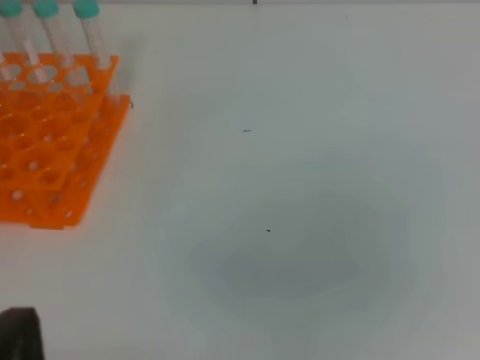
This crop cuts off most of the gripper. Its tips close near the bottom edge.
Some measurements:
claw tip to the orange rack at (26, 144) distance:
0.41 m
